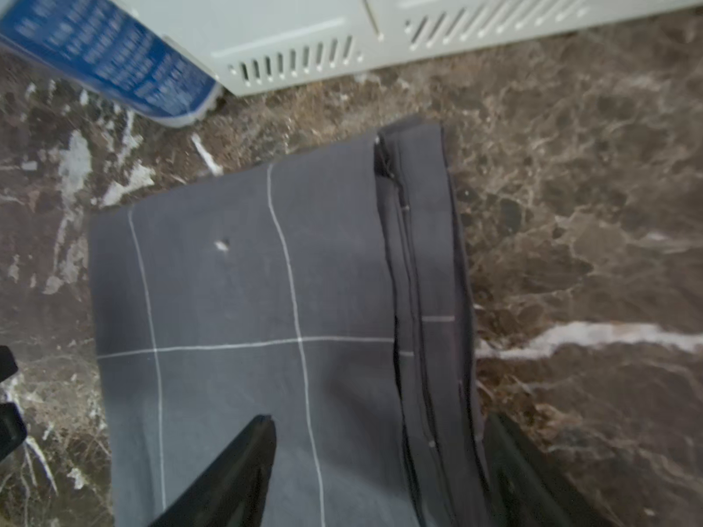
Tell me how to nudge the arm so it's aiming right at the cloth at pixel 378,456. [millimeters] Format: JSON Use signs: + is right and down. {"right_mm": 0, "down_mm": 23}
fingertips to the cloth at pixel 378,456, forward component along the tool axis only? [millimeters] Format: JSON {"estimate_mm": 8}
